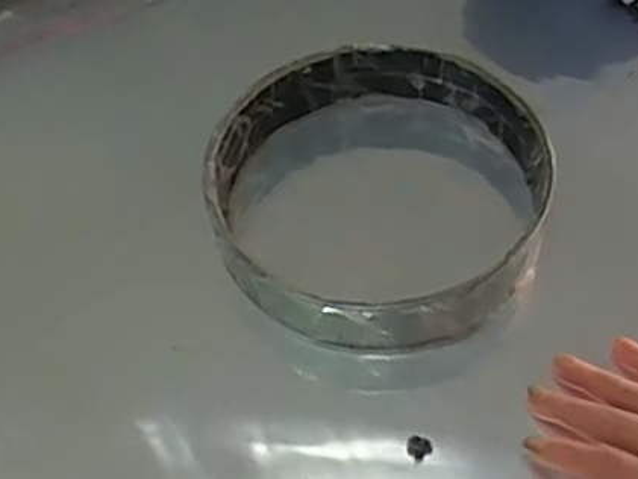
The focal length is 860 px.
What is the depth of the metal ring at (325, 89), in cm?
48.7
